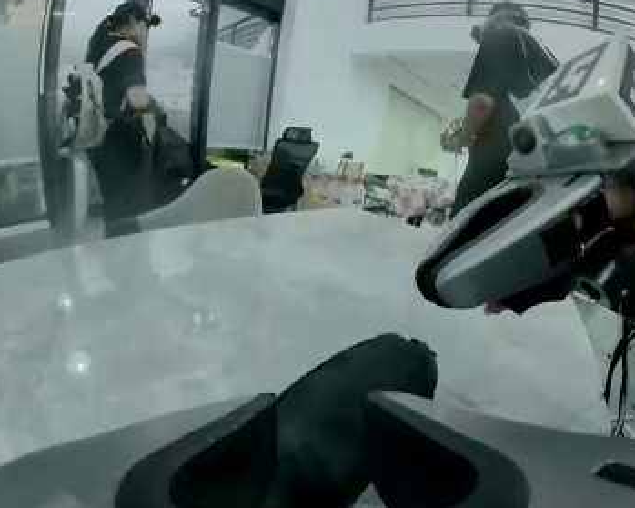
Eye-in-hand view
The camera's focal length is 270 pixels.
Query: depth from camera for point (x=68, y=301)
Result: approximately 0.8 ft
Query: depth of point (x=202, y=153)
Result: approximately 9.6 ft
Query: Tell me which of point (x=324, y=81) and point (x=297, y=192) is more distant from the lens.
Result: point (x=324, y=81)
